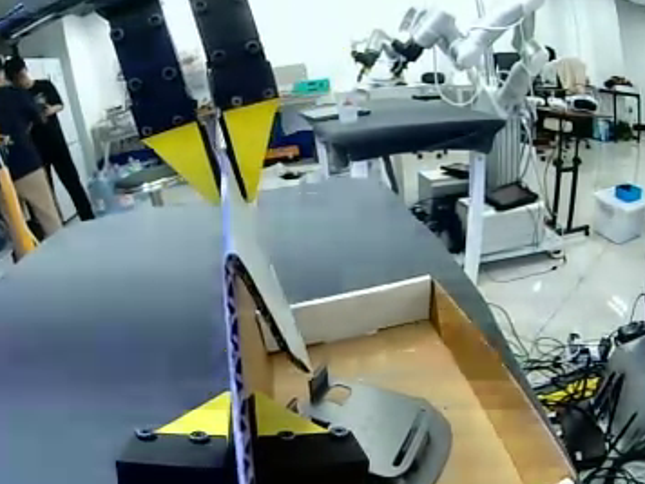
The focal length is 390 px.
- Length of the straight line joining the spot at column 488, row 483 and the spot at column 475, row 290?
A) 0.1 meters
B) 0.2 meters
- B
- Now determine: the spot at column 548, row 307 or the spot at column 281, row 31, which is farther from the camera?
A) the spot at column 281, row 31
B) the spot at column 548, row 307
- A
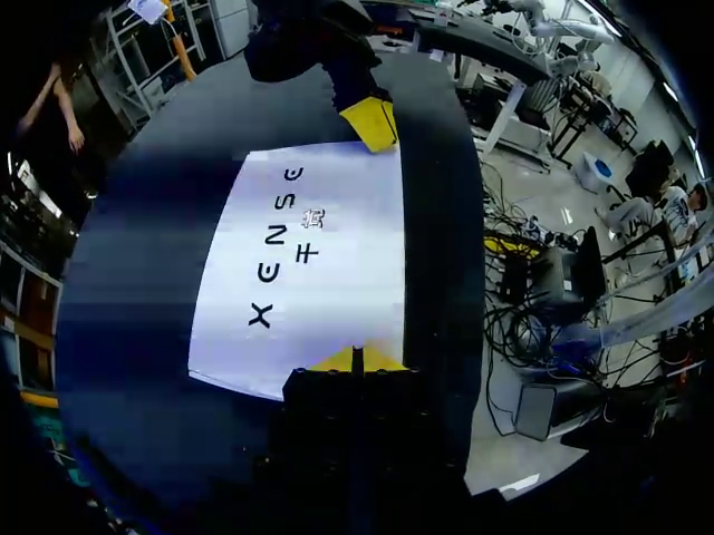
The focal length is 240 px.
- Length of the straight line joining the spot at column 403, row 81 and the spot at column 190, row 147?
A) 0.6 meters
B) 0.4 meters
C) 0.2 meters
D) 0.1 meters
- B
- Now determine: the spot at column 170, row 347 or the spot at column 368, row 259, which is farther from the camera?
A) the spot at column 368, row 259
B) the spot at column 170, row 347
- B
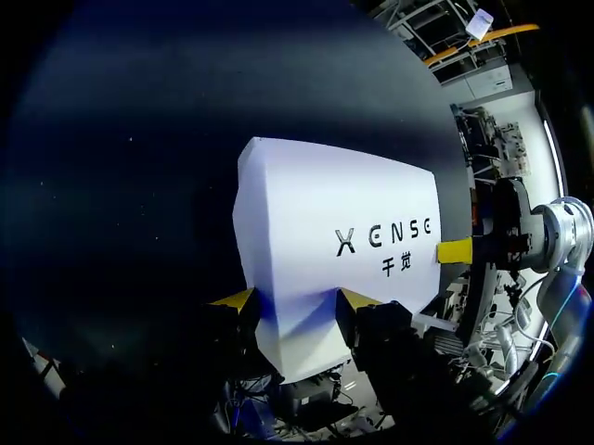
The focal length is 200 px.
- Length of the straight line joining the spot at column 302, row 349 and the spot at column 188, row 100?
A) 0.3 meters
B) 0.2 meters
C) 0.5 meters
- B
